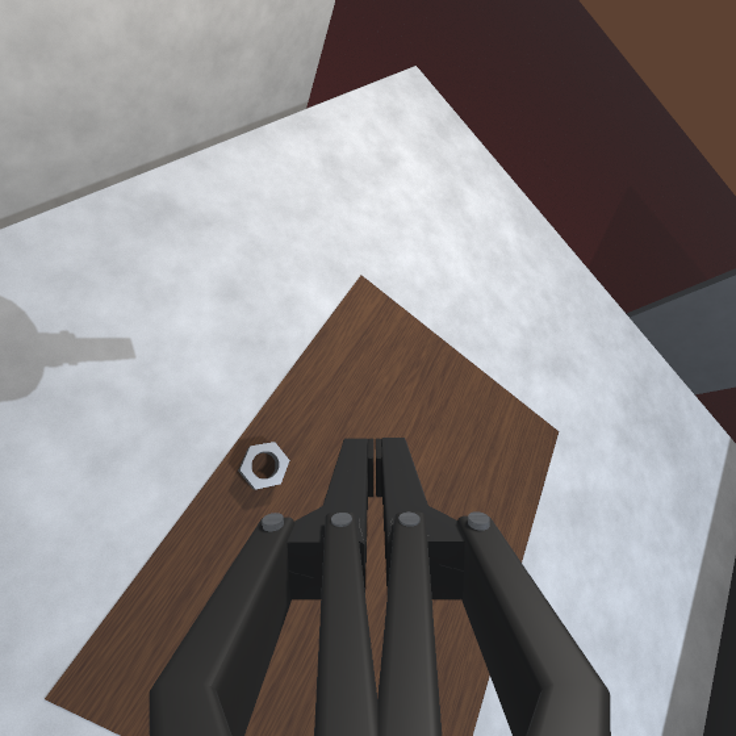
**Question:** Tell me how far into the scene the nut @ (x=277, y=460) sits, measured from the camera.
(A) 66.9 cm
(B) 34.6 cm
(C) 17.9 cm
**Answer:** B

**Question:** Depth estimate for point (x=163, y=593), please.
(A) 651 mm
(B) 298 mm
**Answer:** B

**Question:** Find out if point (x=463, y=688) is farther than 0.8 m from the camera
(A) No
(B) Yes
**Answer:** A

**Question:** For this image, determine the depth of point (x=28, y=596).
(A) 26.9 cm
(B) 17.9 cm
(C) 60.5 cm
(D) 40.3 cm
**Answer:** A

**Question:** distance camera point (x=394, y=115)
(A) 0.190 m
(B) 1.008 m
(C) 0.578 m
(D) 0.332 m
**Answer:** C

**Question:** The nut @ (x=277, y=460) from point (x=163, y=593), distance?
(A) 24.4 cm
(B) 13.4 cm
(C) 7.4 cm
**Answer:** B

